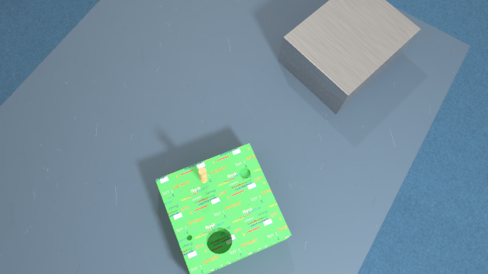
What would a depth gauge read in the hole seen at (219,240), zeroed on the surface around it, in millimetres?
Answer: 39
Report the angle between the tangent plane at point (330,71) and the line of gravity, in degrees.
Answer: 89
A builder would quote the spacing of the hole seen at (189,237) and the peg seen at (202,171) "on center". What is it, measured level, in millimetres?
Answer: 86
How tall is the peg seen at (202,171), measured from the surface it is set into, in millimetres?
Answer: 45
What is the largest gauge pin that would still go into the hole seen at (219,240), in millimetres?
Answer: 37
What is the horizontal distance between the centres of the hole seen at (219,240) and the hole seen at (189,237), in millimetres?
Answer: 42
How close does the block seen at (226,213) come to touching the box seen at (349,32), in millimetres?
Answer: 158
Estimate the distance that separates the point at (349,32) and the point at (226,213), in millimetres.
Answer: 354
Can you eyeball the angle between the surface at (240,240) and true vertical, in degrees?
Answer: 90
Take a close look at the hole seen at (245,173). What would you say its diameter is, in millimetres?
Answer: 17
